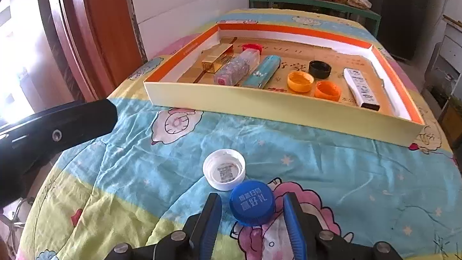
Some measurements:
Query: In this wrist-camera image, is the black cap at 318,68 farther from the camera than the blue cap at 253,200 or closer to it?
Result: farther
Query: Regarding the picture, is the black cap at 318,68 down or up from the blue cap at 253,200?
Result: up
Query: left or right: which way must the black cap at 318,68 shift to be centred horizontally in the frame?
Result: left
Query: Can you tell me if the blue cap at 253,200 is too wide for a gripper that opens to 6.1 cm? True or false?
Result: false
